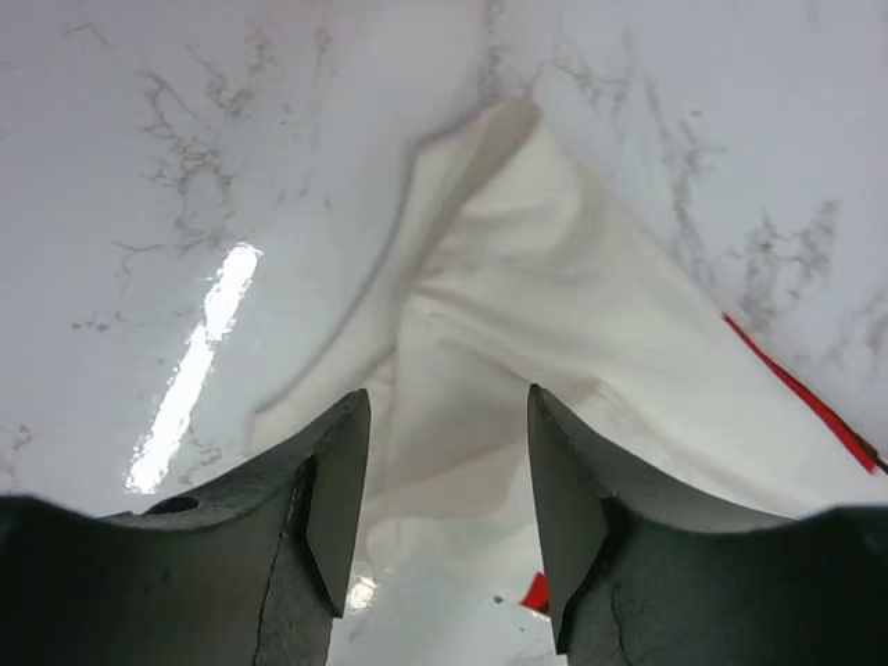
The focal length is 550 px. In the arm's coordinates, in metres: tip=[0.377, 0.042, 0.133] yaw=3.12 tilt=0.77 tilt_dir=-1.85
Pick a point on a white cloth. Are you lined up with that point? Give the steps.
White cloth: at (519, 278)
Spot straight below the gripper: (389, 338)
Gap right in the image: about 0.068 m
Gap up in the image: about 0.028 m
Image right, in the arm's axes = (cos(yaw), sin(yaw)) = (cos(3.12), sin(3.12)) = (-1.000, 0.022)
Image up, in the arm's axes = (-sin(yaw), cos(yaw)) = (-0.022, -1.000)
Move = gap right * image right + gap up * image up = 0.068 * (-1.000, 0.022) + 0.028 * (-0.022, -1.000) = (-0.069, -0.027) m
New position = tip + move = (0.377, 0.042) + (-0.069, -0.027) = (0.308, 0.015) m
Length of the move = sqrt((-0.069)^2 + (-0.027)^2) = 0.074 m
Lined up (within 0.02 m)? 0.074 >= 0.02, so no
